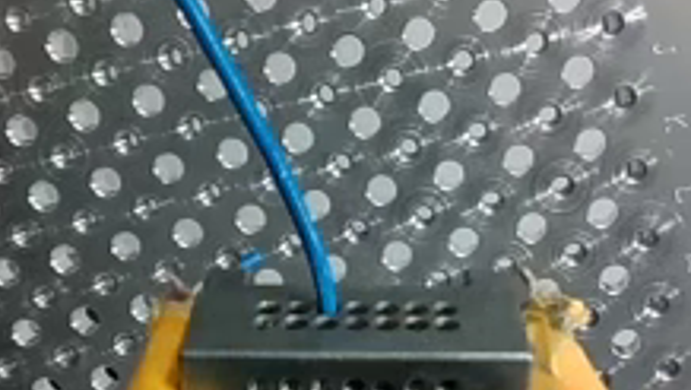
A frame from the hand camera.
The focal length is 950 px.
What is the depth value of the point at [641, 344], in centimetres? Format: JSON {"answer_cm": 30.3}
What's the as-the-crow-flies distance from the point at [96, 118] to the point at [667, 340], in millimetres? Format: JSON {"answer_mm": 191}
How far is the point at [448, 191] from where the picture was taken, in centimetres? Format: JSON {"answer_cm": 30.0}
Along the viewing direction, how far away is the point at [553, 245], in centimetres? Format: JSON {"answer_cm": 30.1}
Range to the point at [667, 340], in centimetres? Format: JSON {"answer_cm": 30.1}
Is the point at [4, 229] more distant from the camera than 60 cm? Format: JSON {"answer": false}
